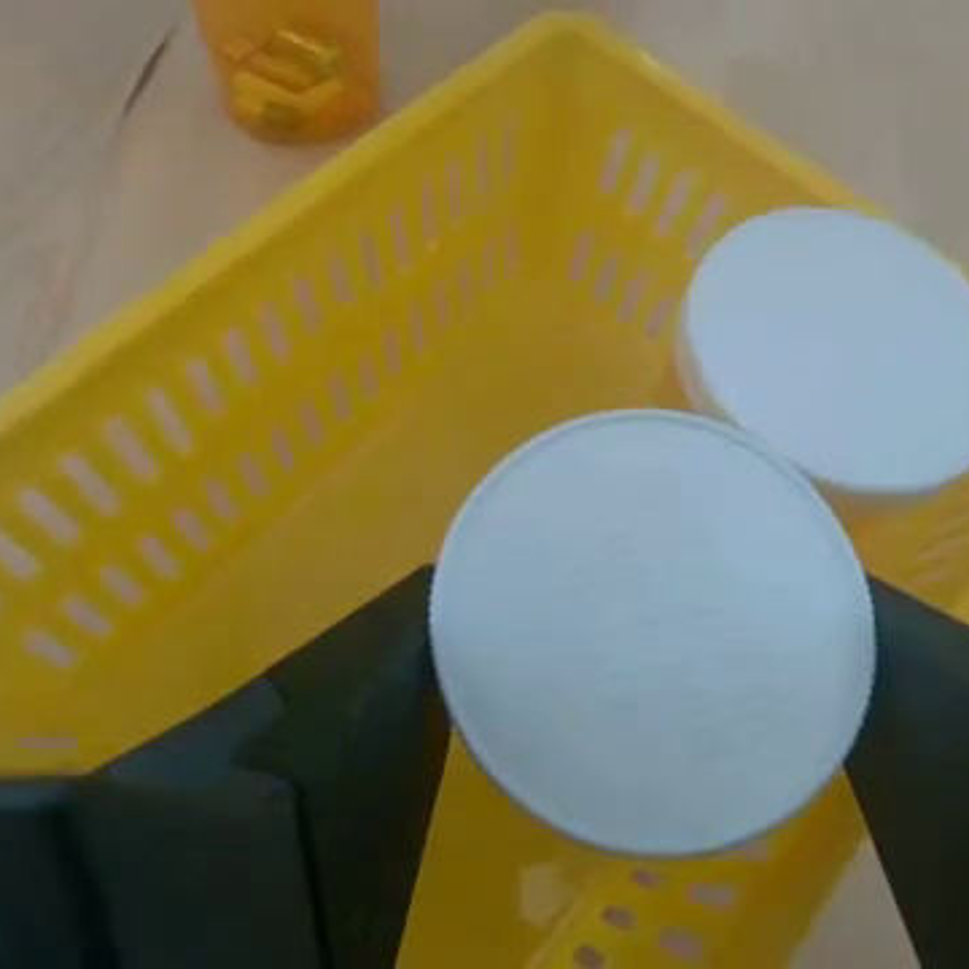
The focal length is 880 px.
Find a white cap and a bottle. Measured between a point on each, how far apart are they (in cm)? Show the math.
White cap: pixel (655, 617), depth ≈ 9.6 cm
Bottle: pixel (292, 49), depth ≈ 18.6 cm
Difference across the image ≈ 12.7 cm
Depth difference = 18.6 − 9.6 = 9.0 cm
Distance = √(difference across the image² + depth difference²) = √(12.7² + 9.0²) = 15.6 cm
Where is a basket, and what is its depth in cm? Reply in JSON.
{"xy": [213, 480], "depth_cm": 14.4}
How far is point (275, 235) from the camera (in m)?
0.124
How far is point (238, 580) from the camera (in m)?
0.158
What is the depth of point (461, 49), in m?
0.224
